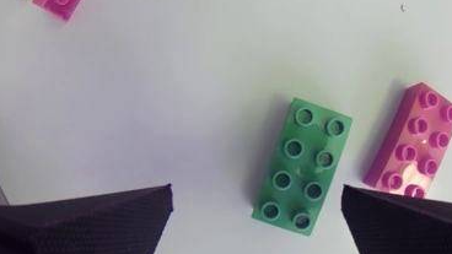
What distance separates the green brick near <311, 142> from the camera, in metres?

around 0.134 m

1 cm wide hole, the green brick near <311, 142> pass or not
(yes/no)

no

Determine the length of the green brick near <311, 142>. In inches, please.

around 2.4 in

